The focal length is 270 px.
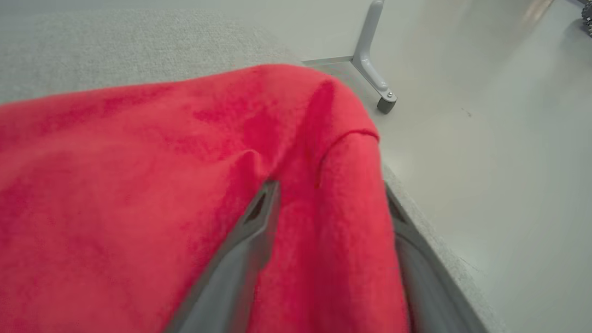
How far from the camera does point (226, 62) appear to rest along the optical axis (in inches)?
8.66

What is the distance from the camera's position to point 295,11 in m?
0.640

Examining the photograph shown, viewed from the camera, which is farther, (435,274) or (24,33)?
(24,33)

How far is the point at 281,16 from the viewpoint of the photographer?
637 mm

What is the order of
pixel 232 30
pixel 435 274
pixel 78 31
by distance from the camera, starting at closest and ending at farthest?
pixel 435 274, pixel 78 31, pixel 232 30

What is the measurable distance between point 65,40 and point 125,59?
0.051m

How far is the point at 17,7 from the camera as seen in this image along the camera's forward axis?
1.410 ft

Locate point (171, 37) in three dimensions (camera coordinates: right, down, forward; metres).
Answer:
(-0.103, -0.107, 0.228)

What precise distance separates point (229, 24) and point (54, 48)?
0.460ft

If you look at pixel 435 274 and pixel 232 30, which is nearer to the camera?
pixel 435 274

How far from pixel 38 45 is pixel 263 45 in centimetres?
16.6

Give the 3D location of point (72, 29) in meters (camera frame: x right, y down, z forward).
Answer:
(-0.174, -0.107, 0.214)

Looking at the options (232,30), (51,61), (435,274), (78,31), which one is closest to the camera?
(435,274)

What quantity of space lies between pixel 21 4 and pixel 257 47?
18.45 inches

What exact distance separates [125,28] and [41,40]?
0.058 m

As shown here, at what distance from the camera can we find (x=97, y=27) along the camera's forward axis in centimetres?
22.0

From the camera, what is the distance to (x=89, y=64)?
0.188 meters

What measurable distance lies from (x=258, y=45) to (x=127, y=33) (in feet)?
0.348

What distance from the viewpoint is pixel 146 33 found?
0.226m

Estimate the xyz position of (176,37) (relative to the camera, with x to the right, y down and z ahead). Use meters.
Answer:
(-0.100, -0.108, 0.230)

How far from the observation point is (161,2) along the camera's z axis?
511mm

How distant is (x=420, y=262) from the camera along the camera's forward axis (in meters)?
0.073
